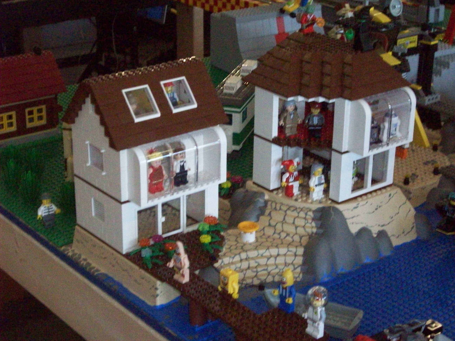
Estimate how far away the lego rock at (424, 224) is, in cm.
119.7
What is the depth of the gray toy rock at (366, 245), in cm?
113.8
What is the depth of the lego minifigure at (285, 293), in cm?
96.3
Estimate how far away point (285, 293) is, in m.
0.954
